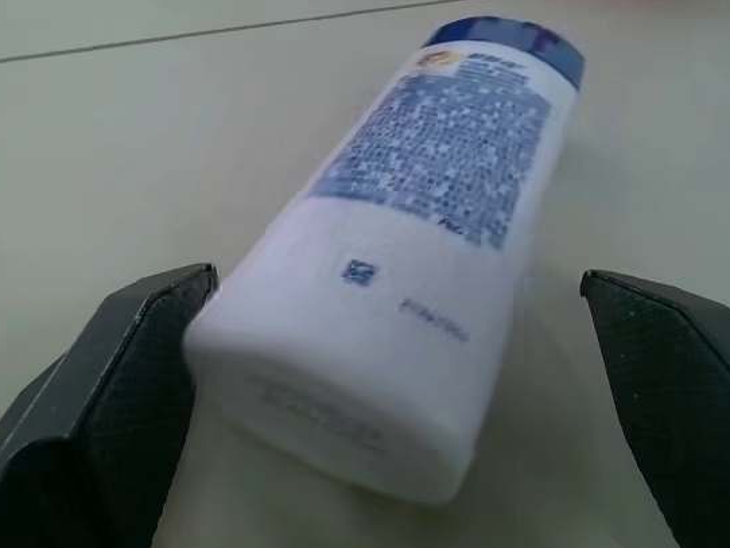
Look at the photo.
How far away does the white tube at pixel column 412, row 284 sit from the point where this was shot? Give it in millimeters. Roughly 78 millimeters.
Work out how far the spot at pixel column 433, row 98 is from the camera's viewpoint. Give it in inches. Roughly 4.5 inches.
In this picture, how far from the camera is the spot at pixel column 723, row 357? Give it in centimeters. Roughly 6.7 centimeters.
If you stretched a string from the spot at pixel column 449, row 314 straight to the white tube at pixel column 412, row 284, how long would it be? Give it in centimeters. Roughly 0.7 centimeters.
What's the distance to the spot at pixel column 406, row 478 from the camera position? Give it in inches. Roughly 3.1 inches.
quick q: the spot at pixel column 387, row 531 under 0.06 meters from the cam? No.
